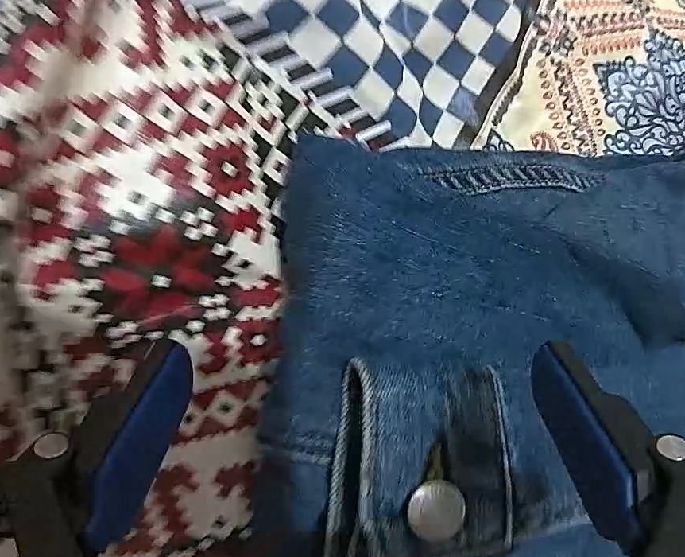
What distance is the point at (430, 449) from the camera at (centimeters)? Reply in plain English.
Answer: Looking through the camera, the point at (430, 449) is about 13.3 centimeters away.
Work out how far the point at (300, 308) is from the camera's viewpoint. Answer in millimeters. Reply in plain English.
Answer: The depth of the point at (300, 308) is 141 millimeters.
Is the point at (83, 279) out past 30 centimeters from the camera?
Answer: No
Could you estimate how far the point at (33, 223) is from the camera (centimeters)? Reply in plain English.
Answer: Looking through the camera, the point at (33, 223) is about 11.2 centimeters away.
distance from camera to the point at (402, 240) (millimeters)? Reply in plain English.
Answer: In camera coordinates, the point at (402, 240) has a depth of 153 millimeters.
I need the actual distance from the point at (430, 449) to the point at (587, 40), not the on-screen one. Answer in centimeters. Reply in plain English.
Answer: The point at (430, 449) and the point at (587, 40) sit about 20.2 centimeters from each other.
